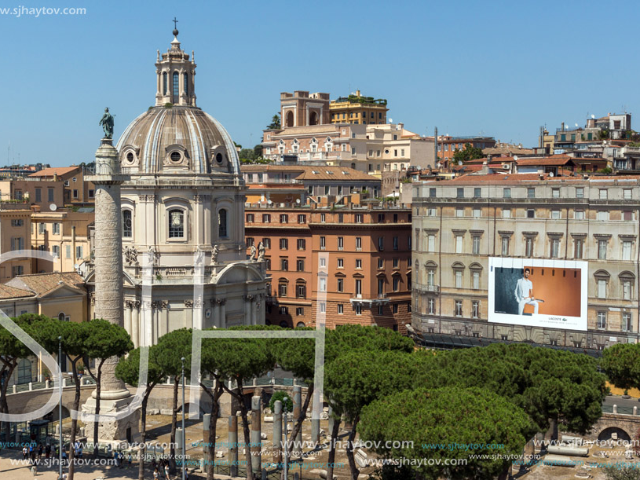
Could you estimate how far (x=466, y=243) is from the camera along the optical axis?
6910 cm

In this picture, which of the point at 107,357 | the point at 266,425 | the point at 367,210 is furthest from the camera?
the point at 367,210

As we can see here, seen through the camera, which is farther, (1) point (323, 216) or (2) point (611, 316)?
(1) point (323, 216)

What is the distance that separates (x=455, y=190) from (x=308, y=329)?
23.4m

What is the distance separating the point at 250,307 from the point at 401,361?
88.1ft

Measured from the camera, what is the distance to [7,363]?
49774 millimetres

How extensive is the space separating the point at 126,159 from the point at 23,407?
17095 millimetres

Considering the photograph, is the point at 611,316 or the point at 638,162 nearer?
the point at 611,316

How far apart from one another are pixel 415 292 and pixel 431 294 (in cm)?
161

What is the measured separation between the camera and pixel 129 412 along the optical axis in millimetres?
52942

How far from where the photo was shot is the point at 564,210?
65.4 meters

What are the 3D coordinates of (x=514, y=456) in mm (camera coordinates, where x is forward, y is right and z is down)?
(33565, 6064, 6749)

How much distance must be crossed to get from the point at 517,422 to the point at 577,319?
32.2 meters

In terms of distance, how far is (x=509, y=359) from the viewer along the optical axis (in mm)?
42863

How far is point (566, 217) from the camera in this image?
214 feet

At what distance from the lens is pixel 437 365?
42.0 metres

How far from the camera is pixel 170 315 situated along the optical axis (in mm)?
64844

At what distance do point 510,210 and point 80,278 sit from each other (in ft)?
88.7

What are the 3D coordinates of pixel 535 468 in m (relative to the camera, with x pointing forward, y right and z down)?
(50.65, 10.11, 10.74)

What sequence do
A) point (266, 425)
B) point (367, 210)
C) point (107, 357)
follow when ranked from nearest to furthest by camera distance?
point (107, 357) → point (266, 425) → point (367, 210)

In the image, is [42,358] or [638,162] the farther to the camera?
[638,162]

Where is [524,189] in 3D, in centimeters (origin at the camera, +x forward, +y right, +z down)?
(6669, 1263, -311)

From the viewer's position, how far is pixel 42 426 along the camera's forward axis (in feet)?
176
